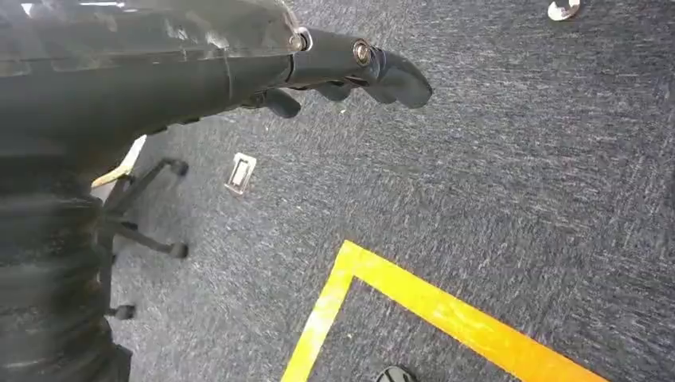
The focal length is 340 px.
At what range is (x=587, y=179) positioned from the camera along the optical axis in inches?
20.03

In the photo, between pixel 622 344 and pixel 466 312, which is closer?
pixel 622 344

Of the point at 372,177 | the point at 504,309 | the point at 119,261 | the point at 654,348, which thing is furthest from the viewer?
the point at 119,261

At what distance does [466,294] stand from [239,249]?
2.050ft

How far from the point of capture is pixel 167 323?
1.06 m

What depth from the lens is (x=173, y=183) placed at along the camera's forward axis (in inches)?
49.56

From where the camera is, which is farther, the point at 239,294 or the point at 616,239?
the point at 239,294

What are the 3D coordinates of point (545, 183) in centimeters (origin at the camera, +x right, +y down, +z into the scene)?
(32.3, -1.5, 54.1)

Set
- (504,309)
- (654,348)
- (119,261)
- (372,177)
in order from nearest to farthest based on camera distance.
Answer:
(654,348), (504,309), (372,177), (119,261)

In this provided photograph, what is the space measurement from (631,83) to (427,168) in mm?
338

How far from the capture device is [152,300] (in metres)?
1.14

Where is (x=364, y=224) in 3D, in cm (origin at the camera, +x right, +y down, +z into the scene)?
(4.4, 6.8, 72.4)

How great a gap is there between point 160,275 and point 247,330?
494 mm

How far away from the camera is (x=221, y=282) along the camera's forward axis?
0.95 meters

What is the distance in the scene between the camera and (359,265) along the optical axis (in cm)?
70.2

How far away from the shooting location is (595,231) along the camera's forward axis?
0.48 m

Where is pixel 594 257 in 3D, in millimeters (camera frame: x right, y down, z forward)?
(353, 91, 475)

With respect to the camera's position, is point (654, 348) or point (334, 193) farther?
point (334, 193)

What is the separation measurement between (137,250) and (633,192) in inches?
57.62

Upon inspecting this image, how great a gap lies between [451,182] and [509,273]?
188 millimetres

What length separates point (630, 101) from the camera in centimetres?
50.8

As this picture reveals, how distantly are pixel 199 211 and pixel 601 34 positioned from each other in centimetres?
110.5

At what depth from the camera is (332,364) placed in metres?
0.67
